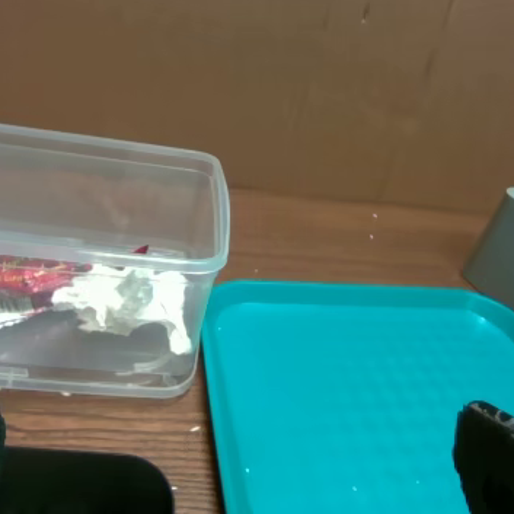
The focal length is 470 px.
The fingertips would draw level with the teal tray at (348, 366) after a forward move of 21.7 cm.
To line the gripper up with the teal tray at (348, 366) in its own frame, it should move 9.0 cm to the right and 16.5 cm down.
